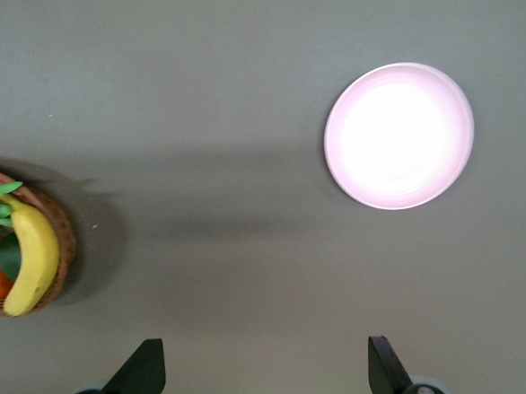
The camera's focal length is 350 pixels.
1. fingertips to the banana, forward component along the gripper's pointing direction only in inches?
11.6
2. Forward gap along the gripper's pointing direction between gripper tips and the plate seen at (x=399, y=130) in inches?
13.2
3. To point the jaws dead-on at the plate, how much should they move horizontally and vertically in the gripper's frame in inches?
right 6.6; up 5.6
